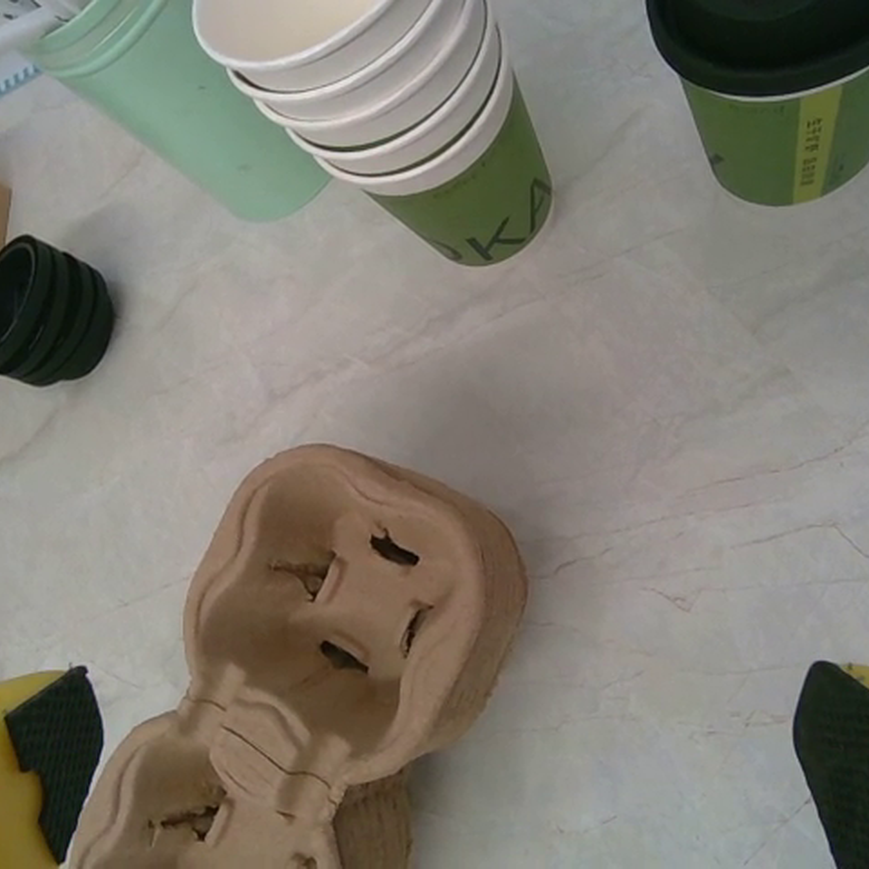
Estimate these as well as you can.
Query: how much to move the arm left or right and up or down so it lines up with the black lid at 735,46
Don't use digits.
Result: Nine centimetres to the right, eight centimetres up
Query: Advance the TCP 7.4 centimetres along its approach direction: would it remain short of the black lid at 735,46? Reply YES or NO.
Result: YES
